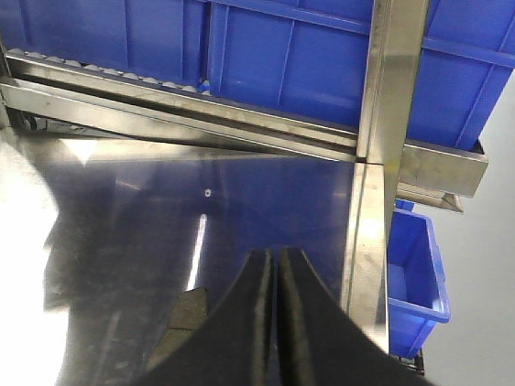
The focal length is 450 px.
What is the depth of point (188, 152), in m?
0.678
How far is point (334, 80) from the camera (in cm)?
70.3
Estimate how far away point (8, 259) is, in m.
0.475
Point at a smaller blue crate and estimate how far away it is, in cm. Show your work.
Position in the image: (416, 279)
Edge pixels: (417, 214), (420, 348)
Size in the image = sqrt((420 - 417)^2 + (348 - 214)^2) = 134 px
Actual size ≈ 37.0 cm
Depth = focal length * actual size / size in the image = 450 * 37.0 / 134 = 124.3 cm
